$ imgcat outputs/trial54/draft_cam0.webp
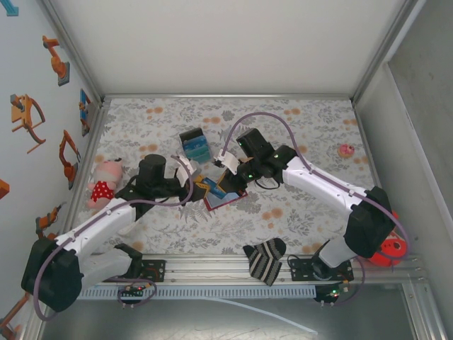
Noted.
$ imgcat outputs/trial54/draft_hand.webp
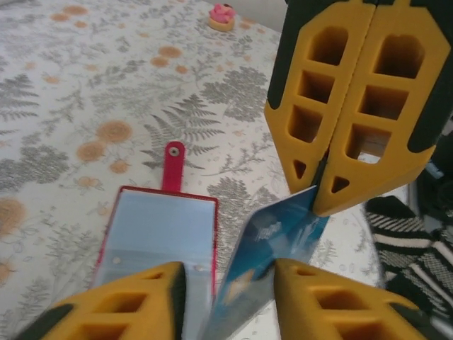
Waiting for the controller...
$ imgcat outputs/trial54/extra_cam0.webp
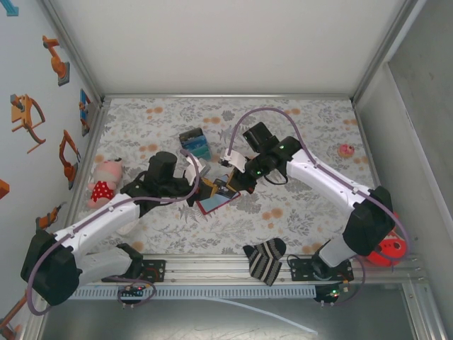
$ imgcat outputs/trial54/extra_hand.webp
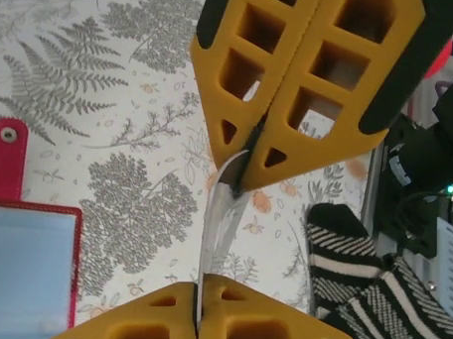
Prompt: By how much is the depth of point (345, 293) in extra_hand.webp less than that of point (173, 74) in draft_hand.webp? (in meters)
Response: 0.113 m

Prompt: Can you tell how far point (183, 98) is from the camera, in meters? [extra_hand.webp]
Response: 0.373 m

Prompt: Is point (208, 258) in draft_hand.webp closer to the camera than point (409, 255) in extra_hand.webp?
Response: yes

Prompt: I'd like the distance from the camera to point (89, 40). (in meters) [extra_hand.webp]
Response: 0.357 m

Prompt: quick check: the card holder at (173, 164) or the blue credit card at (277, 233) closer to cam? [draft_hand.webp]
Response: the blue credit card

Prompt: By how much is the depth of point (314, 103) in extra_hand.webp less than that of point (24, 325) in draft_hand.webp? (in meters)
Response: 0.104 m

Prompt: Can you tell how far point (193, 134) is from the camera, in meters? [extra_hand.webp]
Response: 0.356 m

